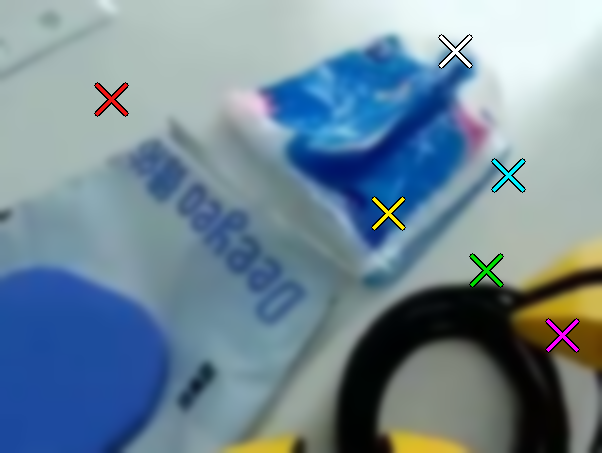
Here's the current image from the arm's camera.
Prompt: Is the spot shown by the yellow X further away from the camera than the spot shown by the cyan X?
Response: No.

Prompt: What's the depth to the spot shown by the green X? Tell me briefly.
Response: 17.1 cm from the camera.

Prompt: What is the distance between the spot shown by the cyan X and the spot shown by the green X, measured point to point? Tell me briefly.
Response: Estimated: 6.9 cm.

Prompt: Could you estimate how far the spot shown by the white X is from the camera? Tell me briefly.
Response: I'd say 18.7 cm.

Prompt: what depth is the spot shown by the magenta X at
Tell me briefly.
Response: It's roughly 11.4 cm from the lens.

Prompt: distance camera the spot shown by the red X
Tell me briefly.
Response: I'd say 18.0 cm.

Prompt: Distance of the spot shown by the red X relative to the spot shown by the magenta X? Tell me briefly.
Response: Roughly 21.9 cm.

